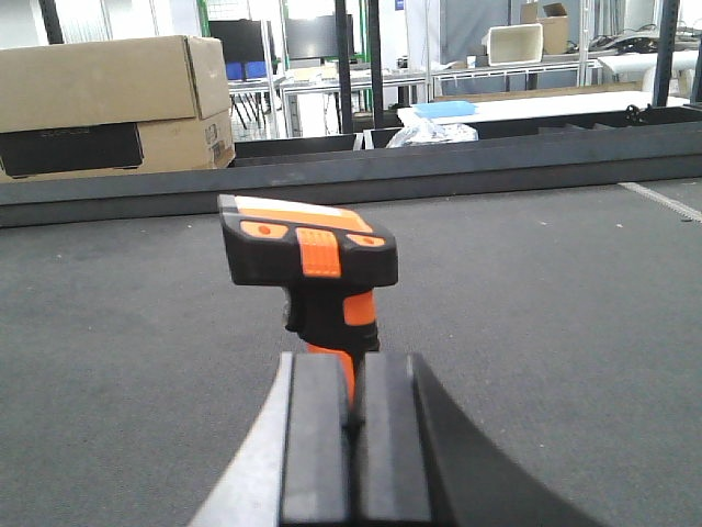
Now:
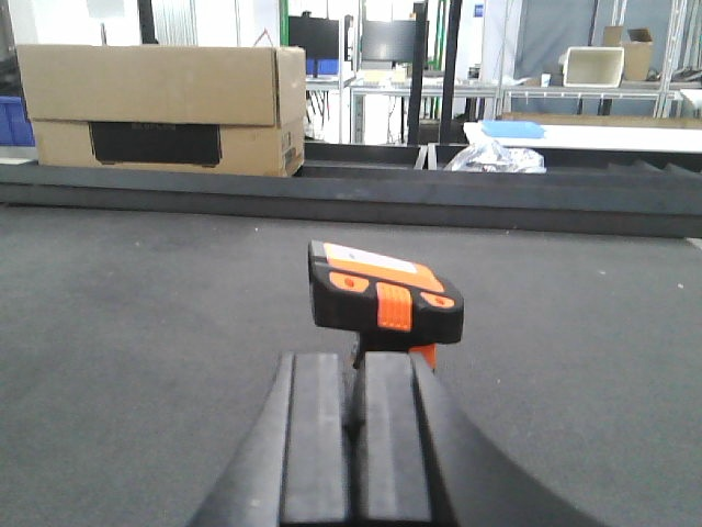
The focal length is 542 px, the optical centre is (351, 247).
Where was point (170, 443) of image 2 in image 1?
[101, 449]
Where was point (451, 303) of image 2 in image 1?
[381, 242]
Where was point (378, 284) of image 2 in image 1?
[298, 229]
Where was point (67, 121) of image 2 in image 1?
out of view
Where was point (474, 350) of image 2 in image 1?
[423, 310]
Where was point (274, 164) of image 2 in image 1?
[202, 158]
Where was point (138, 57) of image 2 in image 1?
[39, 59]
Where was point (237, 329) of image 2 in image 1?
[173, 325]
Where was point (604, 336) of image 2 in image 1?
[552, 280]
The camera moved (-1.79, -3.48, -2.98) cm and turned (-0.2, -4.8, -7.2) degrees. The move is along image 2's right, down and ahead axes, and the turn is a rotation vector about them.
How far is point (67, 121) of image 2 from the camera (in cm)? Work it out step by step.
In image 1: out of view, so can't triangulate
Depth ≈ 101.3 cm
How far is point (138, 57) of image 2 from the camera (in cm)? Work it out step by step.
In image 1: (39, 59)
Lens distortion: small
Without the rotation = (39, 59) rotated by (0.2, 4.8, 7.2) degrees = (121, 31)
Shift in y = 31 − 57 = -26 px
Pixels from centre = 31 − 247 = -216 px
Depth = (focal length × move down − pixels from centre × move ahead) / shift = (542 × (-3.48) − (-216) × (-2.98)) / (-26) = (-1886.16 − 643.68) / (-26) = -2529.84 / (-26) = 97.3 cm
